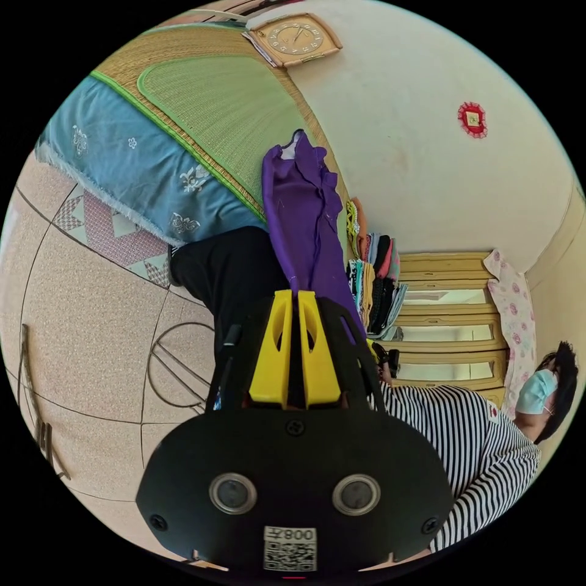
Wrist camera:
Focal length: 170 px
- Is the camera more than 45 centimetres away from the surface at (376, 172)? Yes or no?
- yes
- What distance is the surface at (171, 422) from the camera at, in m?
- 0.697 metres
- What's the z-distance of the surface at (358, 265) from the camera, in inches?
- 47.0 inches
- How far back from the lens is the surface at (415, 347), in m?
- 1.545 metres
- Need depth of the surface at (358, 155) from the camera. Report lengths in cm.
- 101.7 centimetres
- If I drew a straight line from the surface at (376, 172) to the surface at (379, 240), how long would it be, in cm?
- 68.2 centimetres
